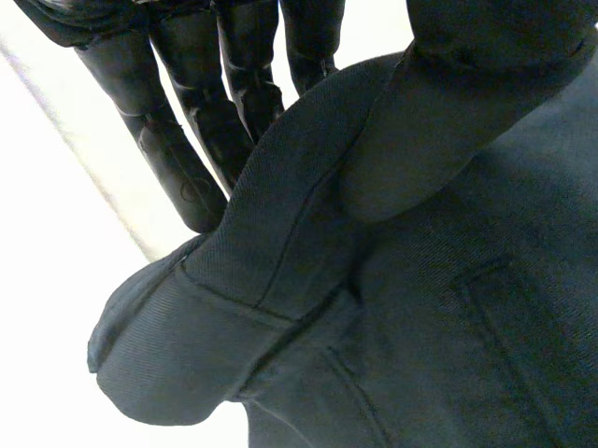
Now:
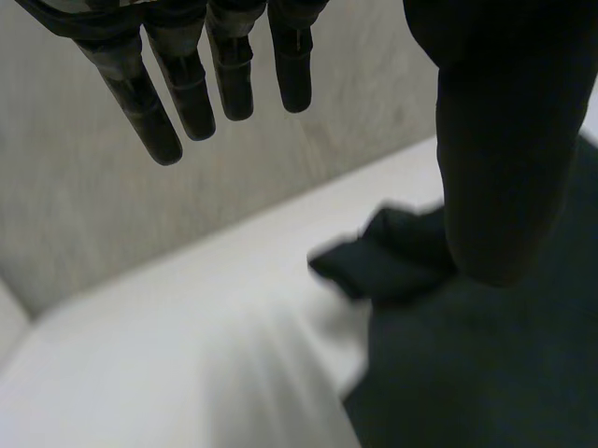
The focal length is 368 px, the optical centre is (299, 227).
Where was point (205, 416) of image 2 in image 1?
out of view
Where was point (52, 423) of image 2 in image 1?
out of view
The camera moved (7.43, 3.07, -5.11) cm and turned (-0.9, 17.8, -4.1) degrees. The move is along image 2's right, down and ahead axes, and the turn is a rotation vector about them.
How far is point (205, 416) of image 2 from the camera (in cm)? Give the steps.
In image 1: out of view, so can't triangulate
Depth: about 34.8 cm
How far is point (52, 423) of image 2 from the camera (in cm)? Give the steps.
In image 1: out of view, so can't triangulate
Depth: about 39.3 cm
